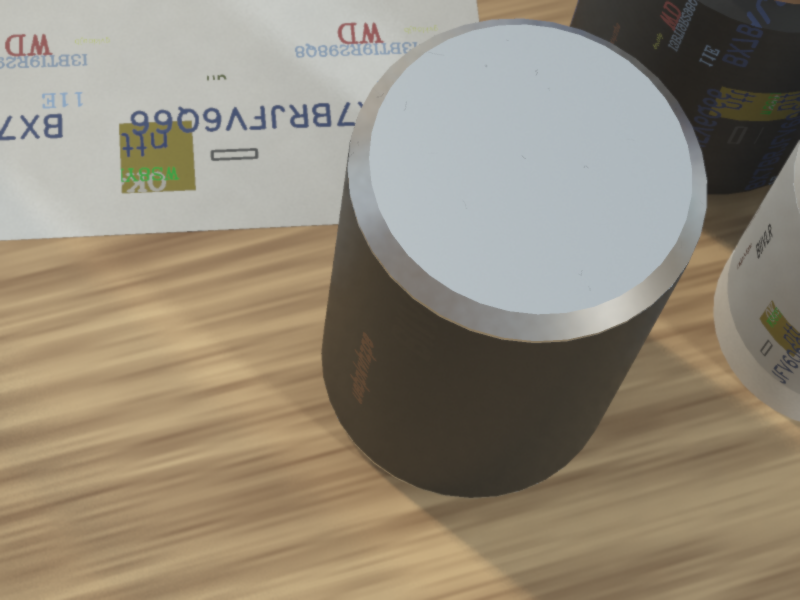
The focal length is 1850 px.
**Question:** How far is the can at <503, 251> from where the picture was taken? I need it in centimeters. A rough figure will do. Use a full sentence.
**Answer:** The can at <503, 251> sits 37 centimetres from the camera.

**Question:** i need the depth for the spot at pixel <518, 245>
I need it in centimeters. A rough figure will do. Use a full sentence.
**Answer:** The camera sees the spot at pixel <518, 245> at a depth of 37 centimetres.

**Question:** Of the spot at pixel <291, 223> and the spot at pixel <532, 223>, is the latter farther from the camera?
**Answer:** no

